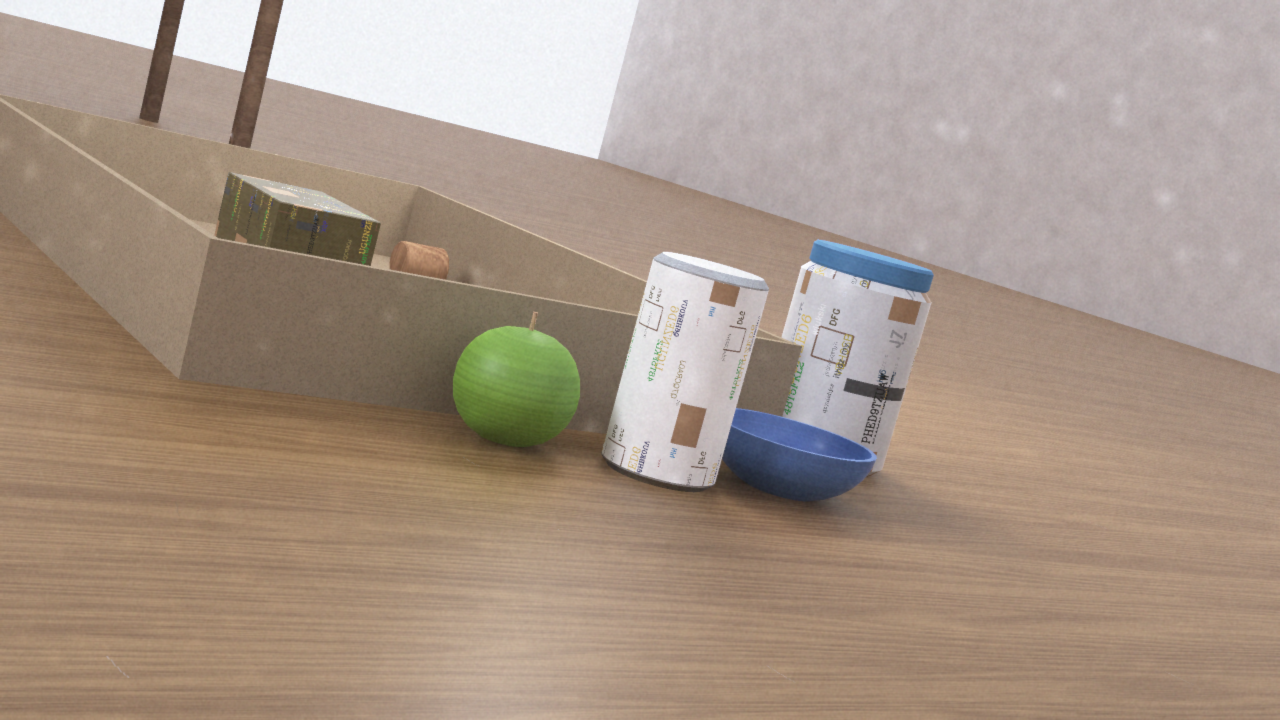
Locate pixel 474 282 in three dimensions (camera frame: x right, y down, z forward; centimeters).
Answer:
(-14.6, -6.8, 139.5)

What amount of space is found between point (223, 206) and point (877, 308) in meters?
0.524

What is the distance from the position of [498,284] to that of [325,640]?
858 mm

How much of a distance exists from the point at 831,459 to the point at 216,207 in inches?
28.99

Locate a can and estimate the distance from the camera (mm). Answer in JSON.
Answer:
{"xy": [684, 372], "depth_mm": 852}

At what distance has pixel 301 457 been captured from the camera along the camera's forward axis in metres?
0.731

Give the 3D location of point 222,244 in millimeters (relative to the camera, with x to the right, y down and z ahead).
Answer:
(-213, -59, 811)

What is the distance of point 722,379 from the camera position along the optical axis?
2.817 feet

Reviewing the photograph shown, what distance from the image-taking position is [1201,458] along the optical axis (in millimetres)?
1676

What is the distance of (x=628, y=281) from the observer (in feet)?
3.933

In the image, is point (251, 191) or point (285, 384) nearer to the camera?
point (285, 384)

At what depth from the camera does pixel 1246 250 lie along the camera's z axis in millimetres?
4002

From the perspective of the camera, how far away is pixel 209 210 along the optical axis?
4.629 feet

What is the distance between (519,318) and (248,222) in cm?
34.2

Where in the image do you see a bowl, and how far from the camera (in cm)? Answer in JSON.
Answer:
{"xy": [790, 463], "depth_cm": 89.3}

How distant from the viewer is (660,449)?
858mm

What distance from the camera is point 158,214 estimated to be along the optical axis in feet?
2.890

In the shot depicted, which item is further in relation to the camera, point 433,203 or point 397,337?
point 433,203

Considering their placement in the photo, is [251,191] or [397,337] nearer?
[397,337]
